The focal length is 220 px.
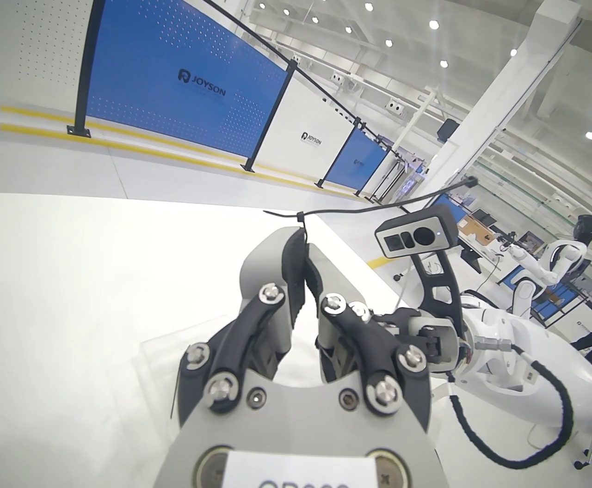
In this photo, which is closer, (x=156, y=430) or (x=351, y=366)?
(x=351, y=366)

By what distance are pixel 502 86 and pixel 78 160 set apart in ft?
16.242

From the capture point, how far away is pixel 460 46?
360.5cm

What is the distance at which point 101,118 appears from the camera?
1.454m

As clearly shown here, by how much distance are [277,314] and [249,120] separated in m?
2.425

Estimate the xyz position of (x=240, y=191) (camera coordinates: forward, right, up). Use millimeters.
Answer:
(2026, -554, 481)

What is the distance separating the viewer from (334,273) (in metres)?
0.105

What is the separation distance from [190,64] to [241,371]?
7.001 feet

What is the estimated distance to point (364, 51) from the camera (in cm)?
464.3

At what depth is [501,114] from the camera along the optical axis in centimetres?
302.6

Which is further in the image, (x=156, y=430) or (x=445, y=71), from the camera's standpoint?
(x=445, y=71)

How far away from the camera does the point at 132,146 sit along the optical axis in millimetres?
1583

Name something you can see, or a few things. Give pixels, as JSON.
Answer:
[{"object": "thin black plastic zip tie", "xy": [371, 210]}]

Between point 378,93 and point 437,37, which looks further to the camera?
point 378,93

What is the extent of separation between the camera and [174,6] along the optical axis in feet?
4.088

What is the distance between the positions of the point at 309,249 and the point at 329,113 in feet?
9.685

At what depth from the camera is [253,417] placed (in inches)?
2.11

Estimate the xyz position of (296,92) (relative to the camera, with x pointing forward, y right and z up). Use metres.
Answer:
(2.198, -0.046, 1.535)
